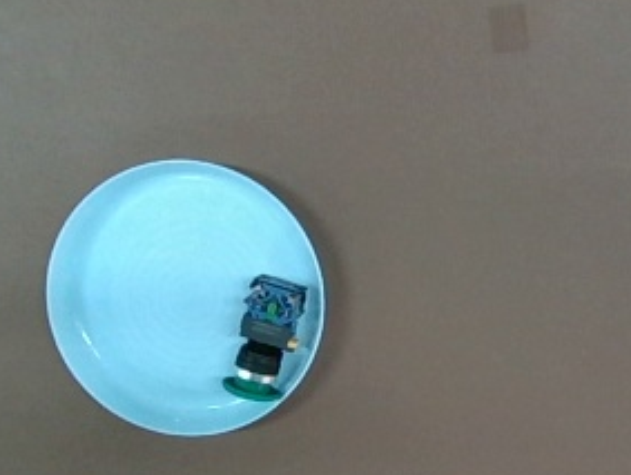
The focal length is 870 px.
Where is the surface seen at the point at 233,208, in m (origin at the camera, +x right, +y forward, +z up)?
(-0.052, 0.586, 0.019)

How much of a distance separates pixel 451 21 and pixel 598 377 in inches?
10.04

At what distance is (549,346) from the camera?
22.18 inches

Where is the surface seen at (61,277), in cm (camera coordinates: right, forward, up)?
(-16.5, 59.9, -2.7)

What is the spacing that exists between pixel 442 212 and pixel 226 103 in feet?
0.52

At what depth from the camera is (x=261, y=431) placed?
1.979 feet

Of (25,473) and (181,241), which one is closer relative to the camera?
(181,241)

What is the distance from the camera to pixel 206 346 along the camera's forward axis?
1.970 ft

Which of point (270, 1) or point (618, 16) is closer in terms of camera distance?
point (618, 16)

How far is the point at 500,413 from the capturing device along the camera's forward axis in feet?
1.88

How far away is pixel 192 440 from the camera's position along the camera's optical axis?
61.2 centimetres

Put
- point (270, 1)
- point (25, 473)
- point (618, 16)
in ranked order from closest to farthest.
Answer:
point (618, 16), point (270, 1), point (25, 473)

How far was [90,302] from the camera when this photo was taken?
0.61m

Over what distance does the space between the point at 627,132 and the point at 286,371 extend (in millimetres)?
273

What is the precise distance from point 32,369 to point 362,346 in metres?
0.23

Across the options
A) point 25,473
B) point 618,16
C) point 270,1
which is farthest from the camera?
point 25,473

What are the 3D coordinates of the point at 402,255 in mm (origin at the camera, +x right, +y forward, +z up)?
(59, 574, -12)

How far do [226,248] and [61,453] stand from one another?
189mm

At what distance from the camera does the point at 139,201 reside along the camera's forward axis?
597 mm

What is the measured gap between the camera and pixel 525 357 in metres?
0.57

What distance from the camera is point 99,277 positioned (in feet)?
1.99

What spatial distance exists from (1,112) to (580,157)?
38.4cm
